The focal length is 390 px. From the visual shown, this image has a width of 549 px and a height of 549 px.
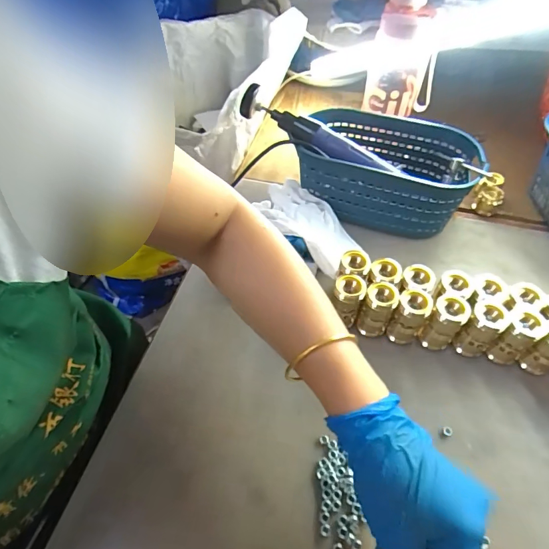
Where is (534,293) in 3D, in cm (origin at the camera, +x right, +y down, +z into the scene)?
(25.5, 1.9, 38.3)

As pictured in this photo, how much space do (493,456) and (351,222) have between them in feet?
0.99

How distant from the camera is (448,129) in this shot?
0.51 meters

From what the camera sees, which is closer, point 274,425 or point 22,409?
point 22,409

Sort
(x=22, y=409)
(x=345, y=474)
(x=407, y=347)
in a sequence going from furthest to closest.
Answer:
1. (x=407, y=347)
2. (x=345, y=474)
3. (x=22, y=409)

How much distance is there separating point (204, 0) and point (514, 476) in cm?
82.7

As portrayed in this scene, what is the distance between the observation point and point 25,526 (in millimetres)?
326

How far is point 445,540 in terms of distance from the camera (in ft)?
0.74

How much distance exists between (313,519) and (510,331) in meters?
0.25

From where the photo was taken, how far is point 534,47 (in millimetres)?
677

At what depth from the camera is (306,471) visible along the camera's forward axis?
0.34m

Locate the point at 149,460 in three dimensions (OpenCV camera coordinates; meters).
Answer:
(-0.111, 0.166, 0.347)

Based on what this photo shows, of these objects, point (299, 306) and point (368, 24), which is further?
point (368, 24)

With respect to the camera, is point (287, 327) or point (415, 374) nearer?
point (287, 327)

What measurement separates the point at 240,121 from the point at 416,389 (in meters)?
0.44

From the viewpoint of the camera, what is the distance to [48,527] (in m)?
0.34

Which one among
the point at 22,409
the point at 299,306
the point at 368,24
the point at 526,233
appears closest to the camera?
the point at 22,409

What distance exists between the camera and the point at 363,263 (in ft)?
1.33

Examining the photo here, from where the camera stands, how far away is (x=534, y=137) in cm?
61.0

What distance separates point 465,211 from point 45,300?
0.52 m

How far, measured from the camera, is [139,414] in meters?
0.37

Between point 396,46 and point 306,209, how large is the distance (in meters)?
0.26

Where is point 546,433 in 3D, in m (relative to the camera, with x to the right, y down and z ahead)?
(0.251, 0.147, 0.361)
